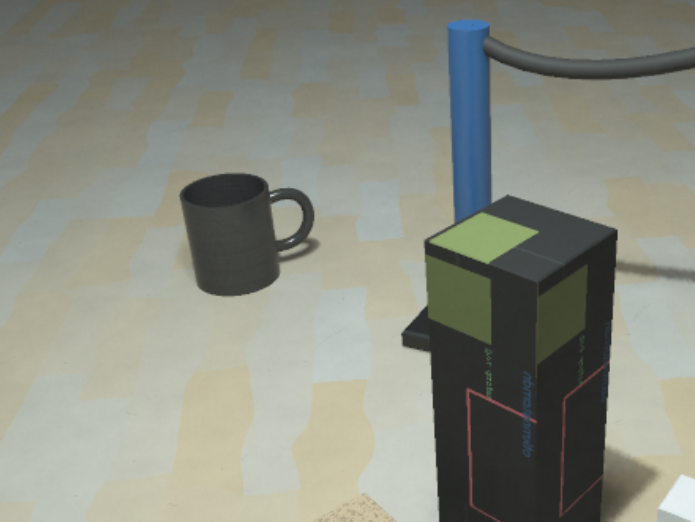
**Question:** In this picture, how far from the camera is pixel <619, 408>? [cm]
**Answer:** approximately 61.6 cm

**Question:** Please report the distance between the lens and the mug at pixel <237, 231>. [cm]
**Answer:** approximately 77.2 cm

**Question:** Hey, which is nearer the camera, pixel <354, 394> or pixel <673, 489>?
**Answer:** pixel <673, 489>

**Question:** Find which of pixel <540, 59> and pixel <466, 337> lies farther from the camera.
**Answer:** pixel <540, 59>

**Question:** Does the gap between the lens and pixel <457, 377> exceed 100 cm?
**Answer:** no

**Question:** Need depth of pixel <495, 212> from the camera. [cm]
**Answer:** approximately 46.4 cm

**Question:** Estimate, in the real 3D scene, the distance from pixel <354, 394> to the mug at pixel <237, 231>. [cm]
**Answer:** approximately 18.5 cm

